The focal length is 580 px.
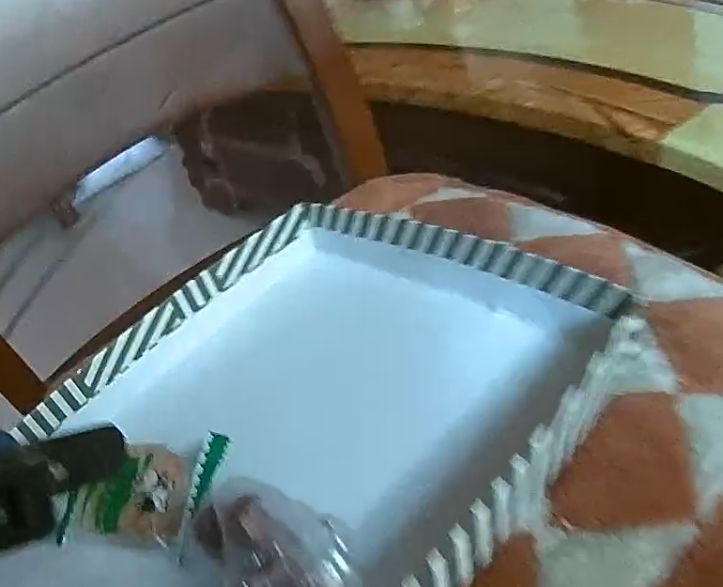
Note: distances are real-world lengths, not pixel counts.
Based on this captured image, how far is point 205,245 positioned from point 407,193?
3.607 feet

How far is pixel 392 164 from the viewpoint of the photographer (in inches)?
31.14

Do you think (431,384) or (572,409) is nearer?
(572,409)

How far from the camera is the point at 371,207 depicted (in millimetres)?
432

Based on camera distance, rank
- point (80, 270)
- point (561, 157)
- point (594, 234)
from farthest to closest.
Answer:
1. point (80, 270)
2. point (561, 157)
3. point (594, 234)

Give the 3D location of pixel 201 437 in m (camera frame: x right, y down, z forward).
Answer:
(-0.080, 0.071, 0.274)

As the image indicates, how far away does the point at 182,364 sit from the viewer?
325 millimetres

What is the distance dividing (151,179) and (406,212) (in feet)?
5.923

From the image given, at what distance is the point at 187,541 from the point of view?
0.221 meters

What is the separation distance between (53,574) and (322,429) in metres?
0.149

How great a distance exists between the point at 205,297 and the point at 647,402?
24.8cm

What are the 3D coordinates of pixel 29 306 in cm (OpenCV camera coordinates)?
(-96.7, -1.1, 152.5)

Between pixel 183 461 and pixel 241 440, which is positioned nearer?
pixel 183 461

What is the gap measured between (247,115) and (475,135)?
0.587 metres

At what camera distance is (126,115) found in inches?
14.63

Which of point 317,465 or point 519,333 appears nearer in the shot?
point 317,465

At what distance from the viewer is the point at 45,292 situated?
1.564 m

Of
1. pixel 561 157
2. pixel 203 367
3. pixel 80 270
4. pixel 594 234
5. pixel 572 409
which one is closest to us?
pixel 572 409

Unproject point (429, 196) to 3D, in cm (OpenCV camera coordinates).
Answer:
(5.2, -7.4, 43.2)

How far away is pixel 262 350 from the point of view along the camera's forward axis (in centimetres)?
31.8

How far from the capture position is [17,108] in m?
0.327

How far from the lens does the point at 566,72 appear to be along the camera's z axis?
0.603m

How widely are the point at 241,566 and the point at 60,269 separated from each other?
5.755 feet
